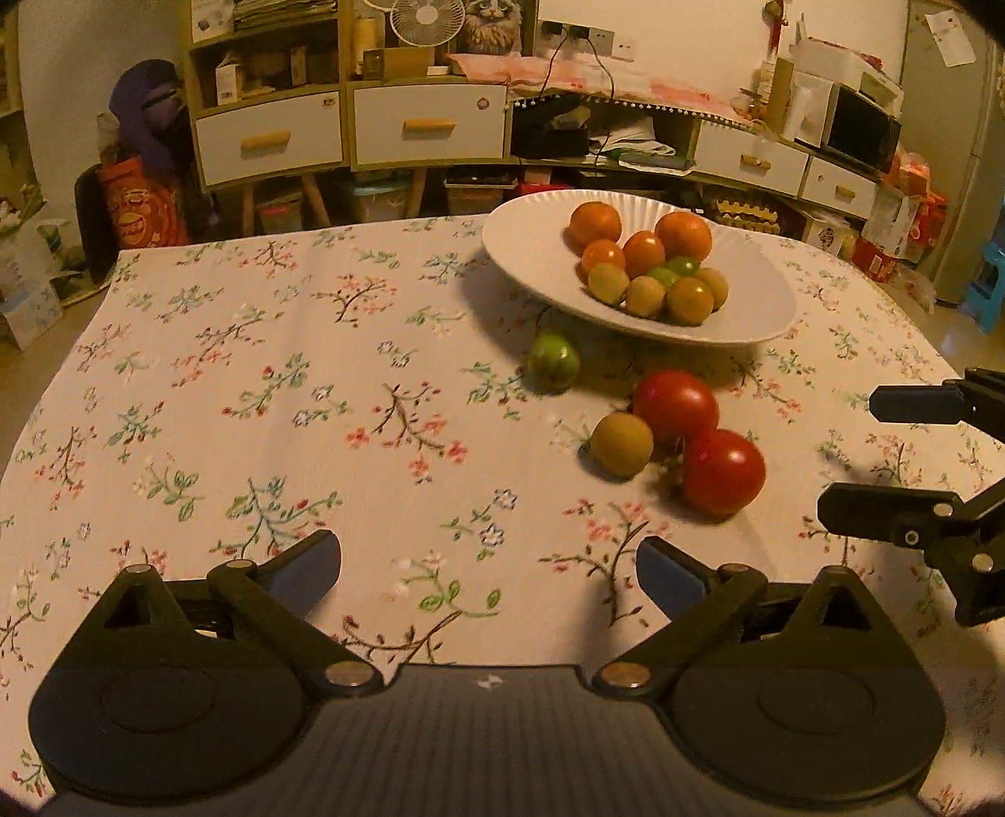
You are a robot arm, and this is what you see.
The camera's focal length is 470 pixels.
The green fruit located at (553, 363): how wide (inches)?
About 1.0 inches
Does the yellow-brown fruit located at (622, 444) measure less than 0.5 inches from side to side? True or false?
False
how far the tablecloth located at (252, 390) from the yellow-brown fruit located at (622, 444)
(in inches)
About 7.2 inches
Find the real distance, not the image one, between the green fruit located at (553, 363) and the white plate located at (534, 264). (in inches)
About 3.7 inches
